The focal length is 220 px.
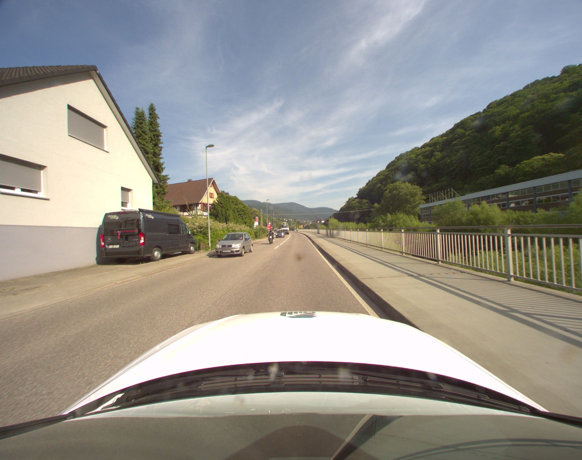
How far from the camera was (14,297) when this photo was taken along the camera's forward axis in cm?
512

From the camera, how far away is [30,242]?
775 cm

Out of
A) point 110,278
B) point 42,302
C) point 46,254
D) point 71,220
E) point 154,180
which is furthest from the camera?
point 154,180

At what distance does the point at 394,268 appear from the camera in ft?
22.2

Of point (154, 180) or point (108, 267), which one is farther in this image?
point (154, 180)

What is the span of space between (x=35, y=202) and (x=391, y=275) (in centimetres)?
1242

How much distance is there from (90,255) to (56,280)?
331 cm

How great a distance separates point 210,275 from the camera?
749 cm

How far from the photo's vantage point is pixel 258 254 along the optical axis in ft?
46.0

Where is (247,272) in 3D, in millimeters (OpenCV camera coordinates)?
(-1706, 1560, 7852)

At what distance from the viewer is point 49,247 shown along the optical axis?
834cm

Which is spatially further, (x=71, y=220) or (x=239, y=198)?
(x=239, y=198)

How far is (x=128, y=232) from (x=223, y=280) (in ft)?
20.2

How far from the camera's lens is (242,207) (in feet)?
141

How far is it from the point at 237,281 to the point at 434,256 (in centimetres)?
656

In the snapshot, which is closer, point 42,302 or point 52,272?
point 42,302

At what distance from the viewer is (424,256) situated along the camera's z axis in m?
7.89

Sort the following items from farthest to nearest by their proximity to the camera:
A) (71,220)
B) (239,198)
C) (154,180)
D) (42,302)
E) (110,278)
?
(239,198), (154,180), (71,220), (110,278), (42,302)

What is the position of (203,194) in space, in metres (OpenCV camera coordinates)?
(-15.96, -5.91, 37.87)

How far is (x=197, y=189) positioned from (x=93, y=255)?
31.5 m

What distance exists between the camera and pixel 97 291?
575 cm

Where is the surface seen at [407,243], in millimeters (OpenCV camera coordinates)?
(4722, 612, 9144)

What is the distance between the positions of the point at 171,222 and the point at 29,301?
24.9ft
